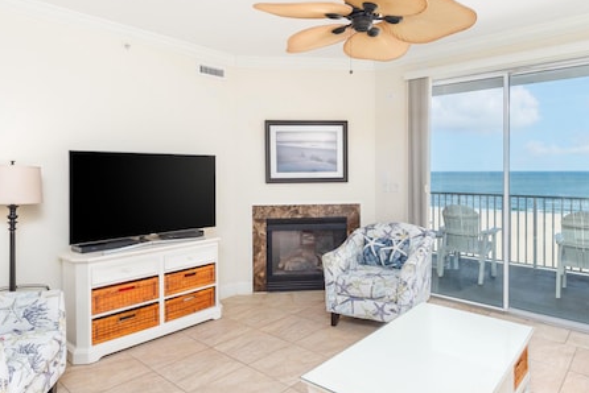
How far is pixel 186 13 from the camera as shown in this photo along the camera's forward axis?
3.20 metres

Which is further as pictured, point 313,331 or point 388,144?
point 388,144

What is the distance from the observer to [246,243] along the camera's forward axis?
175 inches

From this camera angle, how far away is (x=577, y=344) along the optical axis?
2.82 metres

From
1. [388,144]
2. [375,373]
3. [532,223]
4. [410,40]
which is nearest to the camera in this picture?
[375,373]

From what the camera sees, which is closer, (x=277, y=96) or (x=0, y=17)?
(x=0, y=17)

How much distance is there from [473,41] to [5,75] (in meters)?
3.85

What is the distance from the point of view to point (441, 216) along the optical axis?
4.06 metres

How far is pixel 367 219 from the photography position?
4.43 metres

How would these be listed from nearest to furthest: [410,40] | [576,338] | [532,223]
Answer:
[410,40] → [576,338] → [532,223]

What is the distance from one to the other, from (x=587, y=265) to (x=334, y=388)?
2.86 m

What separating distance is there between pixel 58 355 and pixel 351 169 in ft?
9.96

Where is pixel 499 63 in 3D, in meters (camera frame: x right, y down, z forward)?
(1.91, -1.23, 3.30)

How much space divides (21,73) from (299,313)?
297cm

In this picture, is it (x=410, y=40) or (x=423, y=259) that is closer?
(x=410, y=40)

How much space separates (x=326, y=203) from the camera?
441cm

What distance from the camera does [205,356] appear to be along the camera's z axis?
304 cm

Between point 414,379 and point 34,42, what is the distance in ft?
11.3

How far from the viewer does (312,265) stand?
4.54m

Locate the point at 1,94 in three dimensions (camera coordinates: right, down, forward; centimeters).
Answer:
(-205, -74, 300)

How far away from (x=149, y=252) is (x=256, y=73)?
2.23 metres

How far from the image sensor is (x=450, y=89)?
3826 millimetres

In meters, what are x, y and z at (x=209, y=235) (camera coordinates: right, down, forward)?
(-0.87, 0.40, 4.26)
